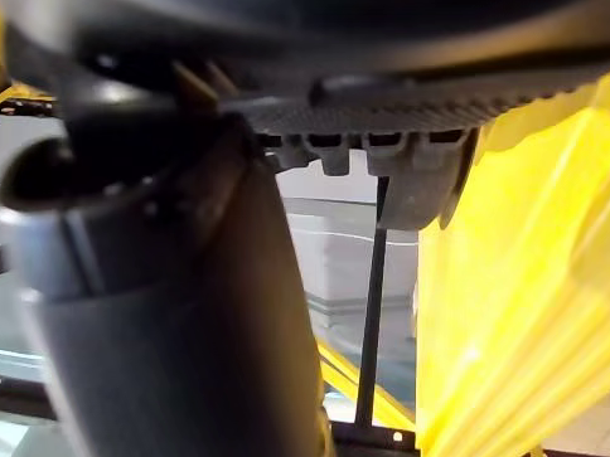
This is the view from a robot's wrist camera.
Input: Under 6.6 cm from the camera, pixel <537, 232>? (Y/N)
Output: N
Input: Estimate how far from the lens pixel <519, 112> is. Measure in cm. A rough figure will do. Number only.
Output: 11
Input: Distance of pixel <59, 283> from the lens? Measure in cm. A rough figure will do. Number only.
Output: 5
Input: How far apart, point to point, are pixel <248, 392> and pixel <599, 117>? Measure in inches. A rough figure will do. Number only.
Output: 4
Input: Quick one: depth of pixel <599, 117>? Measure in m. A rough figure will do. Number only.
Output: 0.09
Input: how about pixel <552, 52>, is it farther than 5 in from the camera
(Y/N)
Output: N
